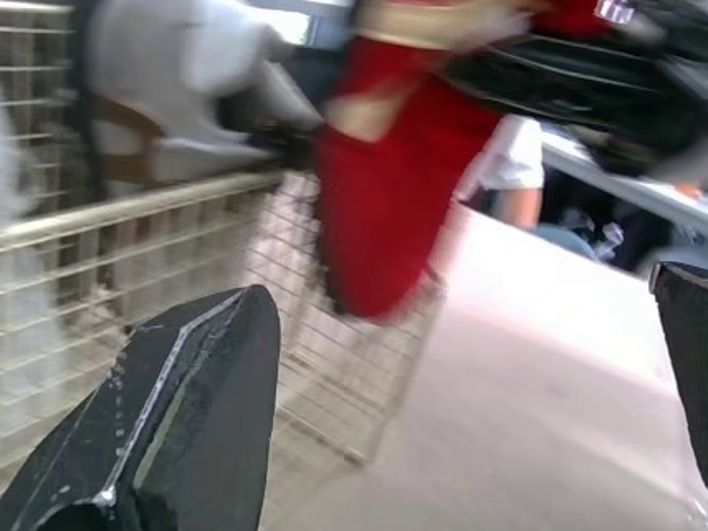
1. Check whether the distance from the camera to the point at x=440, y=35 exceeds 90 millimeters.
yes
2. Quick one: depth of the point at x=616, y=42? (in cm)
around 19.9 centimeters
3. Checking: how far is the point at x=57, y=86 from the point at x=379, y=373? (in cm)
around 19.9 centimeters
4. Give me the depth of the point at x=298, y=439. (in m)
around 0.323 meters
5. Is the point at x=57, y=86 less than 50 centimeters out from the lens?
yes
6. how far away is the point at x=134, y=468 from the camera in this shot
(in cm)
around 6.0 centimeters
